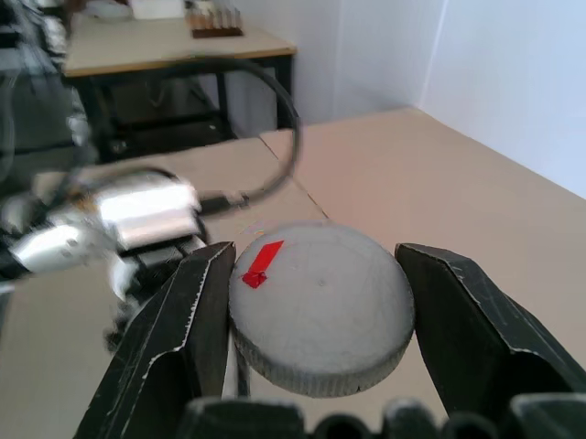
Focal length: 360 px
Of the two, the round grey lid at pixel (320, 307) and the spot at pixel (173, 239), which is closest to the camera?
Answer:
The round grey lid at pixel (320, 307)
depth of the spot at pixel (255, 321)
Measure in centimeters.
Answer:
Around 8.1 centimeters
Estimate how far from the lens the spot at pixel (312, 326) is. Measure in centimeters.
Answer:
Around 8.0 centimeters
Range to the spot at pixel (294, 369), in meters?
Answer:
Around 0.074 meters
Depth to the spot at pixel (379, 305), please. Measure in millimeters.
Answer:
Around 84 millimeters
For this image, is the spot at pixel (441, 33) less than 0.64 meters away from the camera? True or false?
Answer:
False
